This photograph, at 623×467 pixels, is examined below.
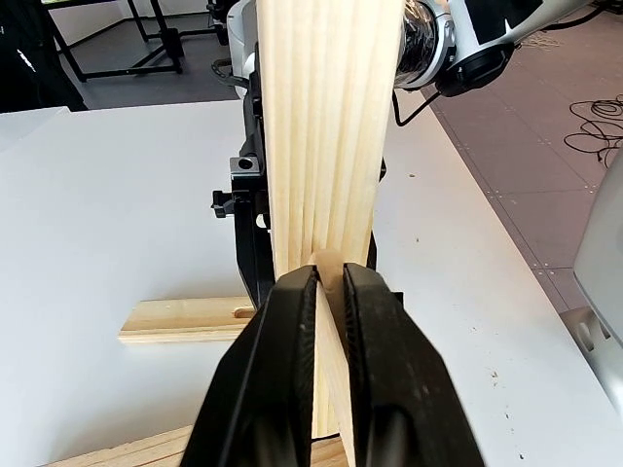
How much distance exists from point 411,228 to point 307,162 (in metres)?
0.256

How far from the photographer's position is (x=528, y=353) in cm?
23.3

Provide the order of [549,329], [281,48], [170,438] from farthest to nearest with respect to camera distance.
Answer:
[549,329] → [170,438] → [281,48]

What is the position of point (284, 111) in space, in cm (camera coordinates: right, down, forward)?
(-1.1, -4.2, 8.7)

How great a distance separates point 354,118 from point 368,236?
0.042m

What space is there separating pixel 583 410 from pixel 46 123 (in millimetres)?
816

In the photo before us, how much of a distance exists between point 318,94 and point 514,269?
0.285m

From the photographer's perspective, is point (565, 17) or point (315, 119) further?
point (565, 17)

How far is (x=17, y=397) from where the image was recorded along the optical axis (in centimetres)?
22.0

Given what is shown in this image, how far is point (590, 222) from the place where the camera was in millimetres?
223

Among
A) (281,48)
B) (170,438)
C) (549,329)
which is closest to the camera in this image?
(281,48)

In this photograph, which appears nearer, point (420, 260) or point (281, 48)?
point (281, 48)

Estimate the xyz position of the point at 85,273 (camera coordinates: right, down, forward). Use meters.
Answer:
(-0.236, 0.022, 0.297)

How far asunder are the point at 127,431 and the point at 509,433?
0.259 m

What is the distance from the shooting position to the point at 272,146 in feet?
0.305

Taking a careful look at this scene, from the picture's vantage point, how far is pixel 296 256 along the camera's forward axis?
113 mm

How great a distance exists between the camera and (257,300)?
133 mm

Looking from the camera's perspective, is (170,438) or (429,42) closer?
(170,438)

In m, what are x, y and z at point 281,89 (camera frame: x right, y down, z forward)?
(-0.011, -0.046, 0.084)

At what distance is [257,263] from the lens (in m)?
0.136

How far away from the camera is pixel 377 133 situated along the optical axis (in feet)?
0.303

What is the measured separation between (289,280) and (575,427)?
243 mm

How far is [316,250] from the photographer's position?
0.366 feet
